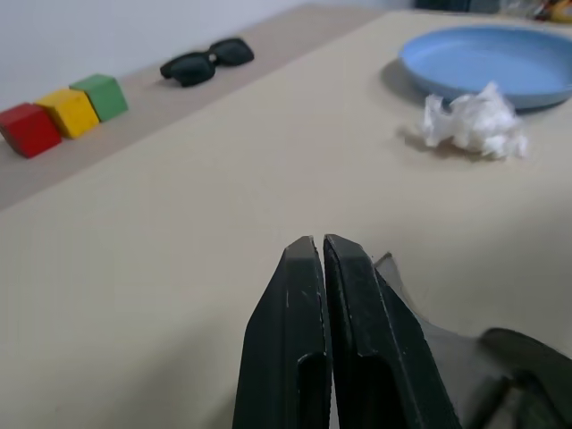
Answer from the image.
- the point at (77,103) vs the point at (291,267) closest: The point at (291,267)
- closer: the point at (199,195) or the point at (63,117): The point at (199,195)
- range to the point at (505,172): 26.6 cm
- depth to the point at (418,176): 27.3 cm
